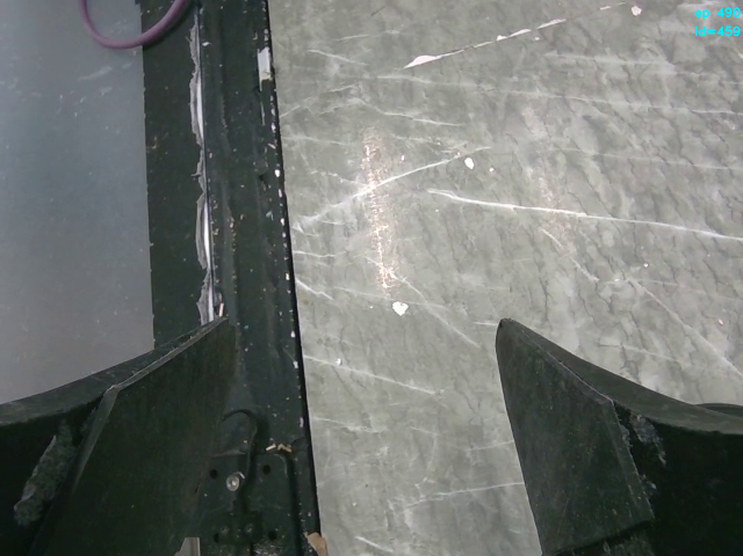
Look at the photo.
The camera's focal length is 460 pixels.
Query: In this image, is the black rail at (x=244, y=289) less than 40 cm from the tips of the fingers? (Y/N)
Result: Y
